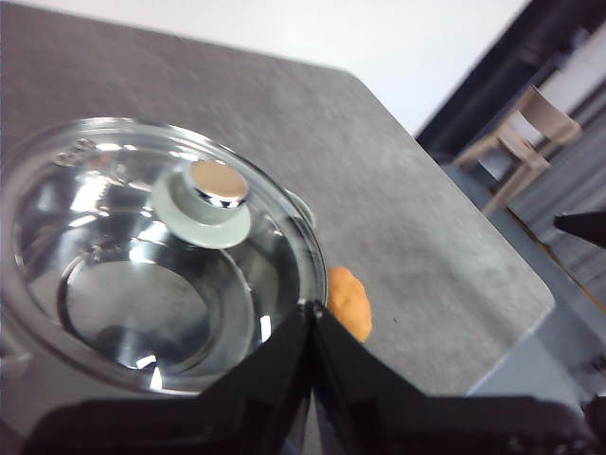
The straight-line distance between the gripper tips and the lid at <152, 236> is 31.8cm.
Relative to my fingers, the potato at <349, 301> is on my right.
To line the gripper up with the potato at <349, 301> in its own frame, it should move 4.5cm to the right and 17.7cm down.
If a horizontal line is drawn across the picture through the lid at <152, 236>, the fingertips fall below it.
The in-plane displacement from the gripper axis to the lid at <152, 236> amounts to 15.0cm to the left and 8.0cm down.
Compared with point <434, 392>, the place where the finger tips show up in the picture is higher.
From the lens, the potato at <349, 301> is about 48.7cm away.
